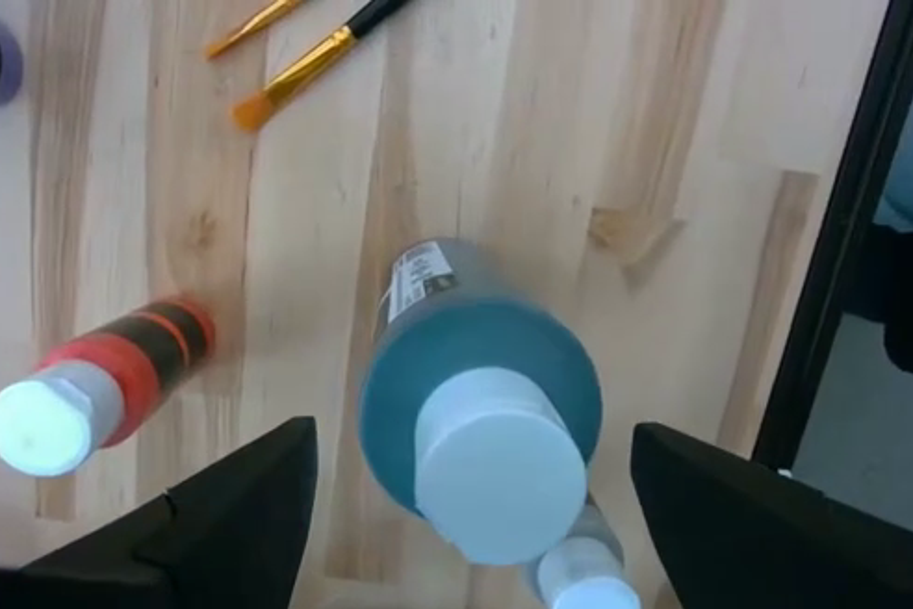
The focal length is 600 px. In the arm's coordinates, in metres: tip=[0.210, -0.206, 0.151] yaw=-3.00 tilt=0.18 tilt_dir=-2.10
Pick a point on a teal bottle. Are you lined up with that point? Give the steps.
Teal bottle: at (477, 409)
Going straight down, the gripper lands at: (478, 444)
Error right in the image ≈ -0.002 m
Error up in the image ≈ 0.009 m
Image right, in the arm's axes = (cos(yaw), sin(yaw)) = (cos(-3.00), sin(-3.00)) = (-0.990, -0.141)
Image up, in the arm's axes = (-sin(yaw), cos(yaw)) = (0.141, -0.990)
Move = error right × image right + error up × image up = -0.002 × (-0.990, -0.141) + 0.009 × (0.141, -0.990) = (0.003, -0.009) m
Goal = tip + move = (0.210, -0.206) + (0.003, -0.009) = (0.213, -0.215) m
Length of the move = √(0.003² + (-0.009)²) = 0.009 m
Lined up (within 0.02 m)? 0.009 < 0.02, so yes
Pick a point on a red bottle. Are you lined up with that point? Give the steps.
Red bottle: at (102, 379)
Going straight down, the gripper lands at: (478, 444)
Error right in the image ≈ -0.092 m
Error up in the image ≈ -0.003 m
Image right, in the arm's axes = (cos(yaw), sin(yaw)) = (cos(-3.00), sin(-3.00)) = (-0.990, -0.141)
Image up, in the arm's axes = (-sin(yaw), cos(yaw)) = (0.141, -0.990)
Move = error right × image right + error up × image up = -0.092 × (-0.990, -0.141) + (-0.003) × (0.141, -0.990) = (0.091, 0.016) m
Goal = tip + move = (0.210, -0.206) + (0.091, 0.016) = (0.301, -0.190) m
Length of the move = √(0.091² + 0.016²) = 0.092 m
Lined up (within 0.02 m)? 0.092 ≥ 0.02, so no
